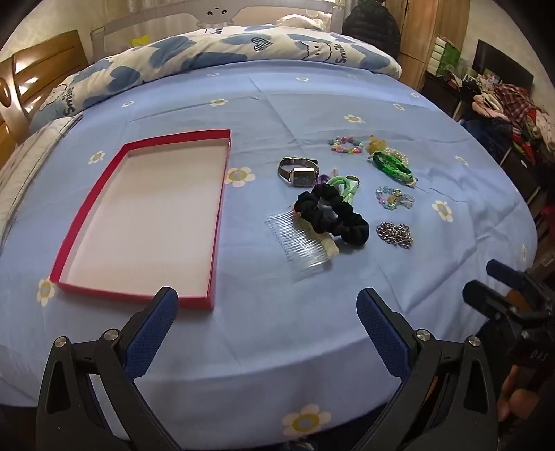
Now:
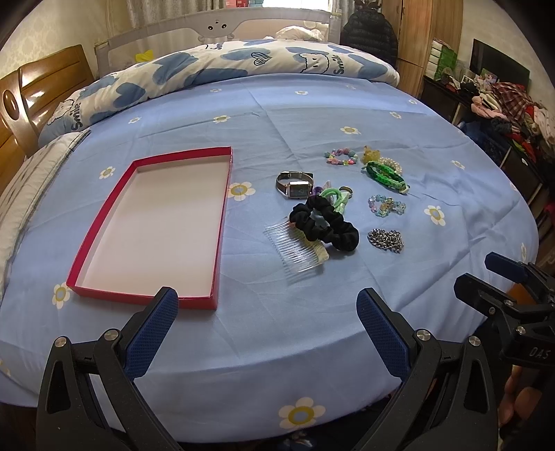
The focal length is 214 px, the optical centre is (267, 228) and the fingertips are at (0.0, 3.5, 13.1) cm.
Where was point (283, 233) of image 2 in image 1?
[286, 223]
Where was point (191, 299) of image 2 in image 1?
[187, 299]
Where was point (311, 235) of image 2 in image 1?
[318, 227]
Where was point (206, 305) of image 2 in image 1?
[203, 304]
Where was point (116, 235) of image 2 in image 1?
[103, 224]
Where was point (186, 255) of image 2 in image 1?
[179, 247]
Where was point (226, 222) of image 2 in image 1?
[224, 211]
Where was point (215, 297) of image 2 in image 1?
[212, 296]
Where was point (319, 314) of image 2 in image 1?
[328, 315]
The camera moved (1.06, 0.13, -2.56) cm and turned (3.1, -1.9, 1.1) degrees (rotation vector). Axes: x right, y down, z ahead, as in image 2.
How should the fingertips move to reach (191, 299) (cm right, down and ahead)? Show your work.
Match in image 1: (187, 299)
Lens distortion: small
Without the rotation = (187, 299) rotated by (-3.1, 1.9, -1.1) degrees = (195, 313)
Disparity in y = 313 − 299 = 14 px
Pixels from centre = 313 − 228 = 85 px
Depth = (focal length × move down − pixels from centre × move ahead) ÷ disparity = (214 × 0.13 − 85 × (-2.56)) ÷ 14 = (27.82 − (-217.6)) ÷ 14 = 245.42 ÷ 14 = 17.5 cm
Right of the camera ≈ -6.8 cm
Down from the camera ≈ 6.4 cm
Offset = (right, down, depth) − fingertips = (-6.8, 6.4, 17.5) − (0.0, 3.5, 13.1) = (-6.8, 2.9, 4.4) cm
Is that point where the fingertips would close? no
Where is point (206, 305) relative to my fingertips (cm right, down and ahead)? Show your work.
Match in image 1: (203, 304)
Lens distortion: small
Without the rotation = (203, 304) rotated by (-3.1, 1.9, -1.1) degrees = (211, 318)
Disparity in y = 318 − 305 = 13 px
Pixels from centre = 318 − 228 = 90 px
Depth = (focal length × move down − pixels from centre × move ahead) ÷ disparity = (214 × 0.13 − 90 × (-2.56)) ÷ 13 = (27.82 − (-230.4)) ÷ 13 = 258.22 ÷ 13 = 19.9 cm
Right of the camera ≈ -6.1 cm
Down from the camera ≈ 7.7 cm
Offset = (right, down, depth) − fingertips = (-6.1, 7.7, 19.9) − (0.0, 3.5, 13.1) = (-6.1, 4.2, 6.8) cm
Is that point where the fingertips would close? no
